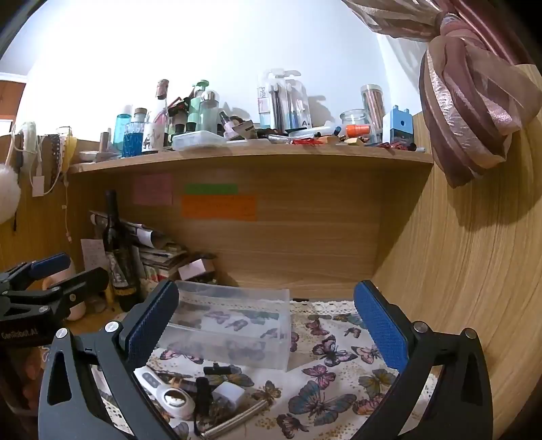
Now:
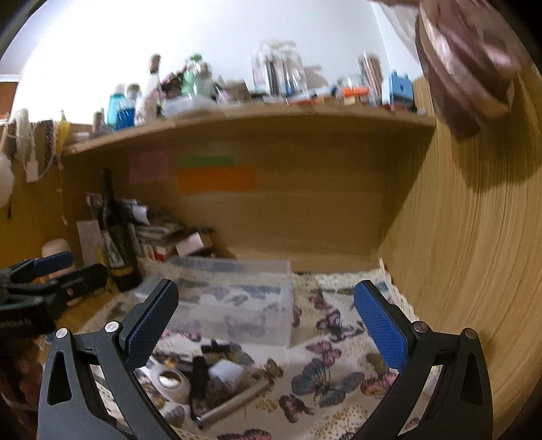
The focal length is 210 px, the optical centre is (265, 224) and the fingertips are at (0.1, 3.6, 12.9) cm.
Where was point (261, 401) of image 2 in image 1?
[260, 419]
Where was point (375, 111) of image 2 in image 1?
[375, 151]
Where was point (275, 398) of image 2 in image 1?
[273, 417]
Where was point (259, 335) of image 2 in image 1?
[259, 359]
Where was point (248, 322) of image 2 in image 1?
[248, 347]
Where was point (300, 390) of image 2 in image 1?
[296, 409]
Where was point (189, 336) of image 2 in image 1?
[192, 358]
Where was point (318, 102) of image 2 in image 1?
[322, 141]
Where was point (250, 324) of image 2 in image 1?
[250, 348]
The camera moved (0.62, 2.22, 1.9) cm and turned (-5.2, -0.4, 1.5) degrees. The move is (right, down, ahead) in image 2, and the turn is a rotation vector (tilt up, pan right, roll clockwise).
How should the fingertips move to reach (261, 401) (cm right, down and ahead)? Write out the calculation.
Same point in image 1: (260, 419)
Lens distortion: too large to triangulate
Estimated depth ≈ 18.8 cm
Right of the camera ≈ -0.6 cm
Down from the camera ≈ 21.7 cm
From the fingertips = (right, down, depth) − fingertips = (-0.6, 21.7, 18.8) − (0.1, 3.6, 12.9) = (-0.7, 18.1, 5.9) cm
Between the fingers? no
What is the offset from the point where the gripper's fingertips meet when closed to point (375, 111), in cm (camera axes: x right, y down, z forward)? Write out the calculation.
Same point in image 1: (375, 151)
Lens distortion: too large to triangulate
Estimated depth ≈ 22.6 cm
Right of the camera ≈ 15.0 cm
Down from the camera ≈ -15.4 cm
From the fingertips = (right, down, depth) − fingertips = (15.0, -15.4, 22.6) − (0.1, 3.6, 12.9) = (14.9, -19.0, 9.7) cm
Between the fingers? no
